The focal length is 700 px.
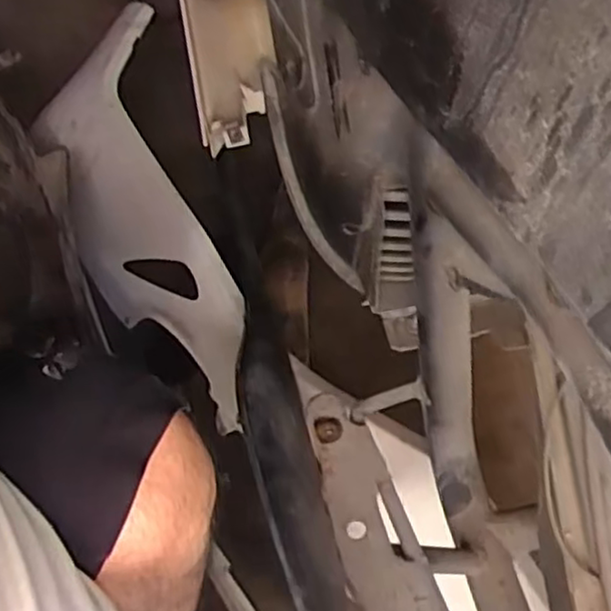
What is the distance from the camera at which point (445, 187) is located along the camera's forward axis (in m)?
0.410

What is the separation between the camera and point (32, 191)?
1.042m

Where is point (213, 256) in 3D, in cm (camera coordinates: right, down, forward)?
(-11.6, -6.1, 88.6)

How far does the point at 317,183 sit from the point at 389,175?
76 millimetres

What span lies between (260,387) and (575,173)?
44.6cm

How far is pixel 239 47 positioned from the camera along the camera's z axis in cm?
64.5

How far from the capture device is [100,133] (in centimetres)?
97.1

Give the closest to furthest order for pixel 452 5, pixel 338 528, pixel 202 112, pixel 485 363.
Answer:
1. pixel 452 5
2. pixel 338 528
3. pixel 202 112
4. pixel 485 363

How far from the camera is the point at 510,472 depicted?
824 millimetres

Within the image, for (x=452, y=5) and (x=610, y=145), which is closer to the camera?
(x=610, y=145)

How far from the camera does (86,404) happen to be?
30.6 cm

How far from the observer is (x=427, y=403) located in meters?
0.549

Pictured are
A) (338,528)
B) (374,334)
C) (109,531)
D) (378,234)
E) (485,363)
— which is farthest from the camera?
(374,334)

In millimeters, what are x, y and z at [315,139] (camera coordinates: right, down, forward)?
(8, -132, 561)

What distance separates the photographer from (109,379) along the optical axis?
0.320 metres

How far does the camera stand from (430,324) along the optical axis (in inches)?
19.48

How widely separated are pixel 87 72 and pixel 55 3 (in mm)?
508

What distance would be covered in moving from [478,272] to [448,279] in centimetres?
2.1

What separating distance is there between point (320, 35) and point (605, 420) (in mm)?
344

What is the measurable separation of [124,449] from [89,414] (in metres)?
0.021

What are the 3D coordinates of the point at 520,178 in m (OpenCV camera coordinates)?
(0.104, -0.061, 0.339)

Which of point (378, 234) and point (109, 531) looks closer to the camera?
point (109, 531)

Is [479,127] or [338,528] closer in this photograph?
[479,127]
